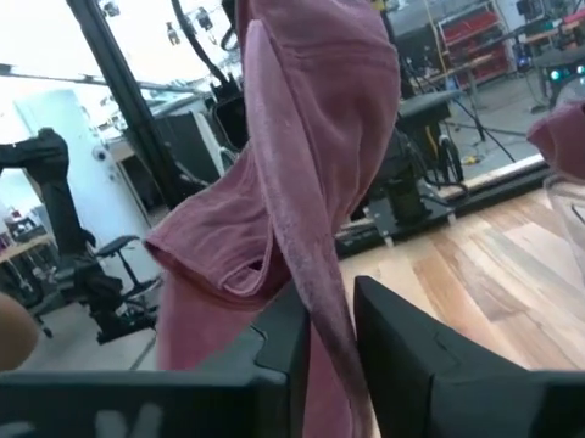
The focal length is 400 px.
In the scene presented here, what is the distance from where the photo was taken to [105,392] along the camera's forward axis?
3.6cm

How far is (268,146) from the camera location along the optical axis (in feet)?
0.331

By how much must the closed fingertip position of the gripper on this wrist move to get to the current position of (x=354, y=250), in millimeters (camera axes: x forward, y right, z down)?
(580, 96, 35)

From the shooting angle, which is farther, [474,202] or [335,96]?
[474,202]

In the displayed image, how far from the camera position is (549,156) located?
1.284 feet

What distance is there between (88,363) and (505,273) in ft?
10.657

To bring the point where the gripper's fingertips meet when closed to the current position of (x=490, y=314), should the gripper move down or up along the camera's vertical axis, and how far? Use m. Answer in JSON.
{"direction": "down", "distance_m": 0.078}

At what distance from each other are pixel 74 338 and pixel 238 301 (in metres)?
4.157

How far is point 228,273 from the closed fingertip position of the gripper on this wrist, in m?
0.049

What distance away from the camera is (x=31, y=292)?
3.573 metres

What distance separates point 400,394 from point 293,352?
0.023 metres

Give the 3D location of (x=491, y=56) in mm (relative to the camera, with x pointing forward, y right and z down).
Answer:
(4063, 2067, -1687)

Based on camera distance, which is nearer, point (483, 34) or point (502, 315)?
point (502, 315)

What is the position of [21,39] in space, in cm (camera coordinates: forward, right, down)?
(343.4, -237.4, -157.4)

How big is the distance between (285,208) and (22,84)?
14.647 feet

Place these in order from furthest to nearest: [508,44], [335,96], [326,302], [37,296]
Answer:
[508,44], [37,296], [335,96], [326,302]

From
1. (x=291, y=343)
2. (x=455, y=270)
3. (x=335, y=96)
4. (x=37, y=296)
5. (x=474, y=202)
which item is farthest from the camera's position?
(x=37, y=296)

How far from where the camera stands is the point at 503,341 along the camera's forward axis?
0.356 metres

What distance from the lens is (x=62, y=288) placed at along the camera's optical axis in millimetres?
736

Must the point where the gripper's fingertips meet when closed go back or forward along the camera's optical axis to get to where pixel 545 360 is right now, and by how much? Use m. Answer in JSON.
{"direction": "forward", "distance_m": 0.208}

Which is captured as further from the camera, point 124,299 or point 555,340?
point 124,299

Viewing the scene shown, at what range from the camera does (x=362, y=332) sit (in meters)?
0.093

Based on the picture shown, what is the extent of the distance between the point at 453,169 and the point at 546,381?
1639 mm

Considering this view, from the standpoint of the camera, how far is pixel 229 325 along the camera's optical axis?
0.465ft

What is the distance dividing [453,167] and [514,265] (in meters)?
1.180

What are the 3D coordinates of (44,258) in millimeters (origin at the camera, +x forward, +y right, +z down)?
(3580, -2262, 362)

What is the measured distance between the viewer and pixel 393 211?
69.0cm
